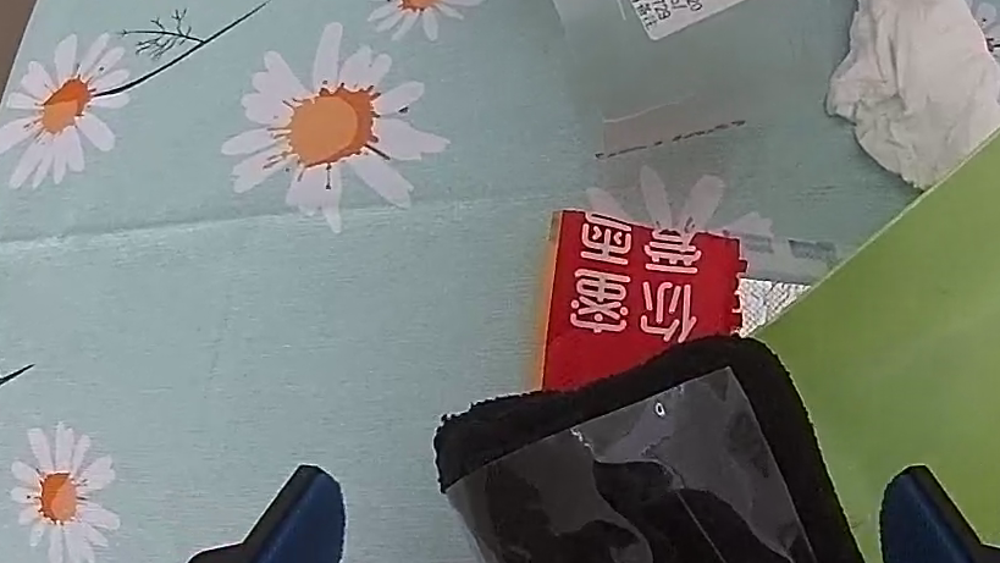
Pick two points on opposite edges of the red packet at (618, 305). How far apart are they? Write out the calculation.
Real size ≈ 4.6 cm
Edges: (549, 298), (737, 318)
Size in the image = √((737 − 549)² + (318 − 298)²) = 189 px
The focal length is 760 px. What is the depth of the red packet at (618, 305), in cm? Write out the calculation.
Distance from the camera = focal length × real size / size in the image = 760 × 4.6 / 189 = 18.5 cm
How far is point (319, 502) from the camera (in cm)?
9.8
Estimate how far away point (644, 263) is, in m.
0.184
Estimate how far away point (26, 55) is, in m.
0.211
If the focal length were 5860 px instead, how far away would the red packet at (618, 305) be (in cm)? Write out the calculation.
Distance from the camera = focal length × real size / size in the image = 5860 × 4.6 / 189 = 142.6 cm
